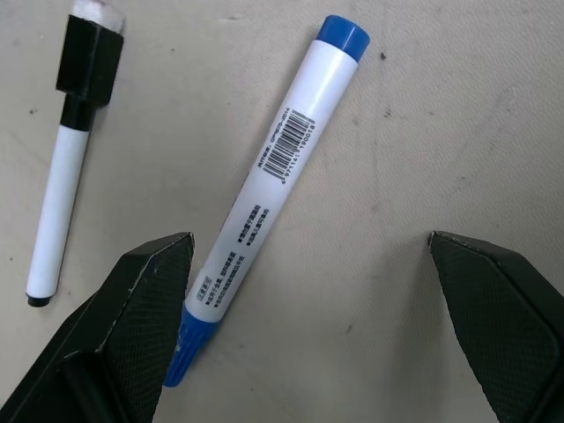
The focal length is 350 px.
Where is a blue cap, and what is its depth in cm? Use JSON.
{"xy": [339, 33], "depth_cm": 8.9}
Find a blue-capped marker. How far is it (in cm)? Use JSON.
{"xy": [330, 63], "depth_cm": 9.1}
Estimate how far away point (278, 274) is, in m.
0.117
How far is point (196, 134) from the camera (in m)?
0.116
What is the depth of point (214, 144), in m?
0.115
